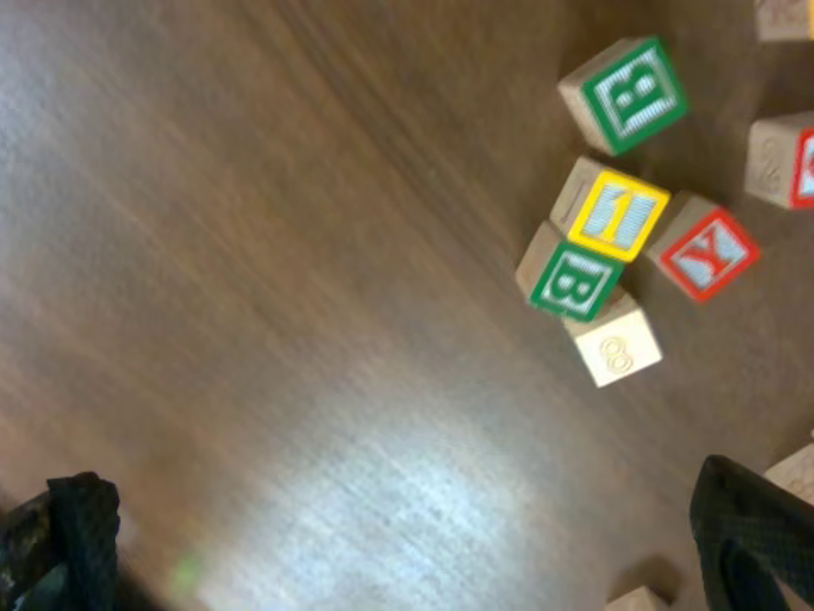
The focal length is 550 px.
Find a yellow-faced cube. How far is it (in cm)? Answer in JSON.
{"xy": [607, 211], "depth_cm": 21.4}
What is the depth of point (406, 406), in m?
0.291
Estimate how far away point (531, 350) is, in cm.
27.5
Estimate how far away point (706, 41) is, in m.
0.215
